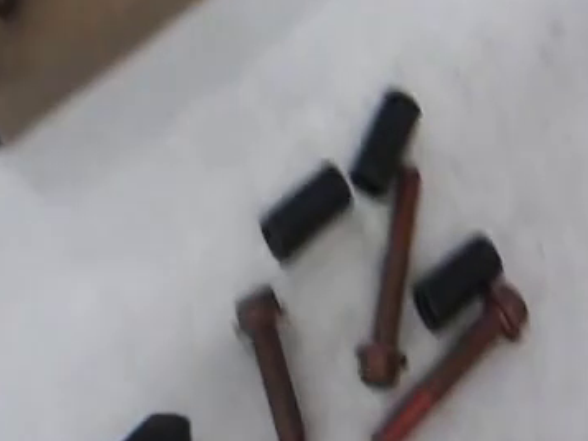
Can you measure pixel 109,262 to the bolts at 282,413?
Approx. 7.3 cm
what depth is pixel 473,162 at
Approx. 28.5 cm
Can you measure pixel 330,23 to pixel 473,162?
Approx. 7.2 cm
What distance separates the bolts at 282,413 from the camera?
Approx. 24.6 cm
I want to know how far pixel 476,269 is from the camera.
Approx. 25.8 cm
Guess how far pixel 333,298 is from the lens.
Approx. 26.7 cm
